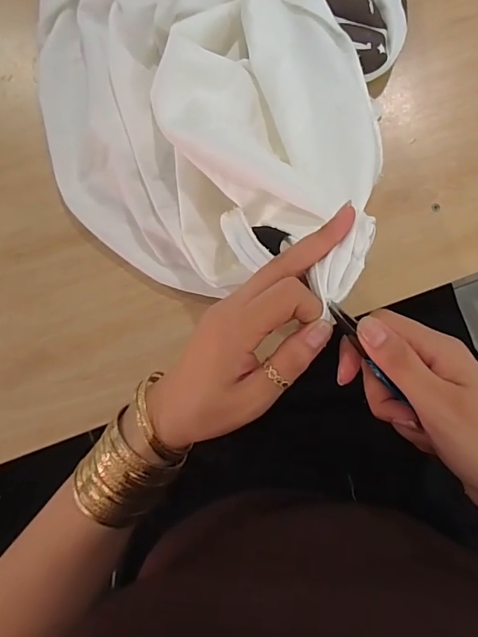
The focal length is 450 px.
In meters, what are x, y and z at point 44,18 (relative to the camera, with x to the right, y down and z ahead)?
(-0.198, -0.308, 0.431)

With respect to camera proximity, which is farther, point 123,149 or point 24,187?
point 24,187

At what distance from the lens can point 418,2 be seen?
1.289 ft

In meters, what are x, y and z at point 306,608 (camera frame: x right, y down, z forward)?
(0.047, 0.182, 0.330)

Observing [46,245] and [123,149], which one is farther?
[46,245]

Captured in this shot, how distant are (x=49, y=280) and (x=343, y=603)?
1.212 feet

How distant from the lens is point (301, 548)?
13.55 inches

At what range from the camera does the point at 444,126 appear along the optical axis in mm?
394

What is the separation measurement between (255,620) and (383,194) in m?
0.34

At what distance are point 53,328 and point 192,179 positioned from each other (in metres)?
0.21

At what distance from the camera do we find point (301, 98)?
0.33 m

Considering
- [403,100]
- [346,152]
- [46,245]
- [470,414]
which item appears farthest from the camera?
[46,245]

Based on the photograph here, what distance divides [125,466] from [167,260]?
0.604 ft

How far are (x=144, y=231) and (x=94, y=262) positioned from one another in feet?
0.27

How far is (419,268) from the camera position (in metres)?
0.41

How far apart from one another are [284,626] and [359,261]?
0.24 metres

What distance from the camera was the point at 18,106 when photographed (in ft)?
1.54

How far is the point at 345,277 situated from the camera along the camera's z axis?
24.5 centimetres

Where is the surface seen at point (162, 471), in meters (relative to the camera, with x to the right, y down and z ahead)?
(-0.043, 0.087, 0.303)

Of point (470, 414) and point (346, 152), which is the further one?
point (346, 152)

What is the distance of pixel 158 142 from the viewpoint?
14.77 inches

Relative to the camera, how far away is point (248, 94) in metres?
0.35

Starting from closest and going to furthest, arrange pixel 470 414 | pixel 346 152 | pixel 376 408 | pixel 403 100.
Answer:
1. pixel 470 414
2. pixel 376 408
3. pixel 346 152
4. pixel 403 100
